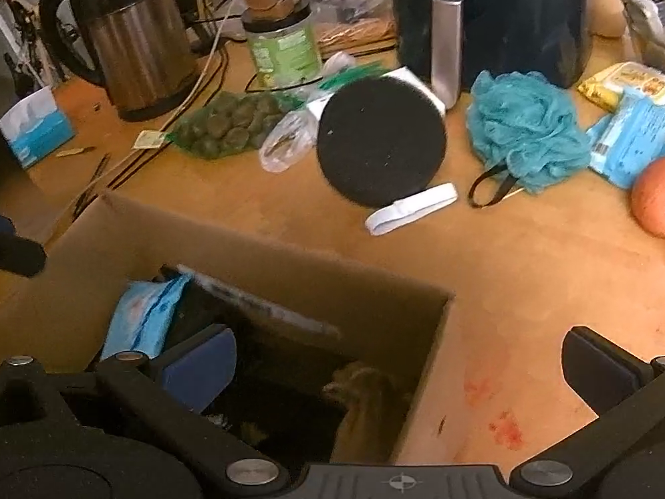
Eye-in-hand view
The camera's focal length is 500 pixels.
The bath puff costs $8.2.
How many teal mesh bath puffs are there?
Just one
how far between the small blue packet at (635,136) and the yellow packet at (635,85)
0.105m.
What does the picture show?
A gripper is over an open cardboard box on a cluttered orange-brown table, with a round black disc, a white strap, a teal mesh puff, a green net bag and various packets around it.
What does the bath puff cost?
$8.2
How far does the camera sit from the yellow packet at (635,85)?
0.560m.
